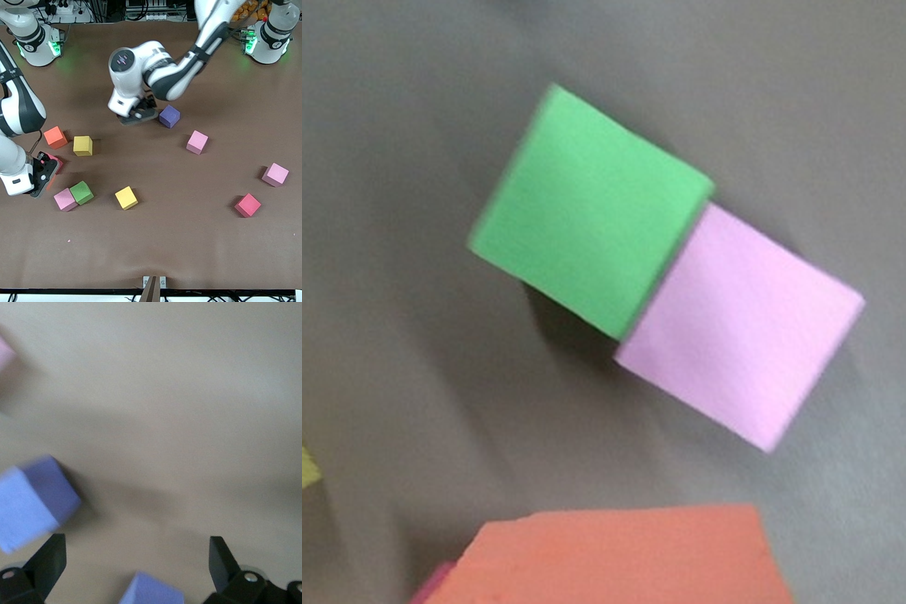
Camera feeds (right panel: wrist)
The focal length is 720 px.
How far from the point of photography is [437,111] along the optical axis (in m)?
0.30

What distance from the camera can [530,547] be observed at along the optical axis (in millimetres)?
136

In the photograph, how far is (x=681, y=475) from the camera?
0.960 feet

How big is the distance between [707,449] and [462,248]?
130mm

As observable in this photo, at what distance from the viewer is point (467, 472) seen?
30.3 cm

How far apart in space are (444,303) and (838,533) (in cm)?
18.9

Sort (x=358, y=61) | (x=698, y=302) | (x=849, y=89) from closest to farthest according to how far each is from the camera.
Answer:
1. (x=698, y=302)
2. (x=849, y=89)
3. (x=358, y=61)

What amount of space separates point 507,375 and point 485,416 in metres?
0.02

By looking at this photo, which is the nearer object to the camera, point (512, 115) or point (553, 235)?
point (553, 235)

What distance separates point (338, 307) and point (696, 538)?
21.5cm

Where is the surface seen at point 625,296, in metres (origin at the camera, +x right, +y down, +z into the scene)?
(0.008, -0.001, 0.235)

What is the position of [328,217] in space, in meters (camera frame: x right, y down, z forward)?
(-0.111, -0.034, 0.305)

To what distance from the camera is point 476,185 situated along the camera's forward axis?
29.8 centimetres

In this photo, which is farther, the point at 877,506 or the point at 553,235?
the point at 877,506

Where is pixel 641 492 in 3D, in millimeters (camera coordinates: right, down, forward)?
(16, 80, 295)

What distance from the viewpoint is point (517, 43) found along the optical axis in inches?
11.57

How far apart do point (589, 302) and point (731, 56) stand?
121 millimetres

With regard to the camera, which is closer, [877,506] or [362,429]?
[877,506]

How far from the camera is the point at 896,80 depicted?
0.28 metres

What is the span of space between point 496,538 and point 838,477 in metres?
0.19

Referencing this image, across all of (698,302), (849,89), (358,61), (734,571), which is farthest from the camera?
(358,61)

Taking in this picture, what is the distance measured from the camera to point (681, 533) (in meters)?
0.14

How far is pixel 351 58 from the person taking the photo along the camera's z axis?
301mm
